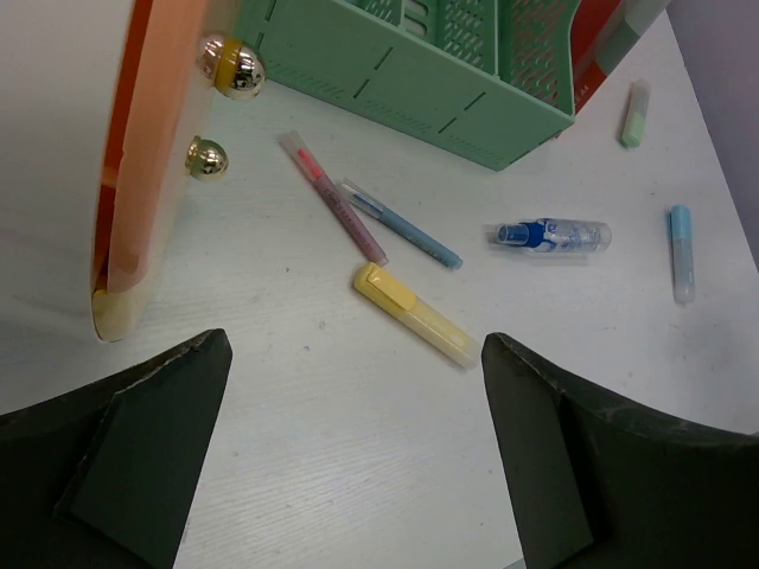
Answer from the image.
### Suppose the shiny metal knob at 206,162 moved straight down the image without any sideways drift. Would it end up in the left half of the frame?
yes

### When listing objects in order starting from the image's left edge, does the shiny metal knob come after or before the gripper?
before

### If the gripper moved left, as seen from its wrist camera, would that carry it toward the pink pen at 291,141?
yes

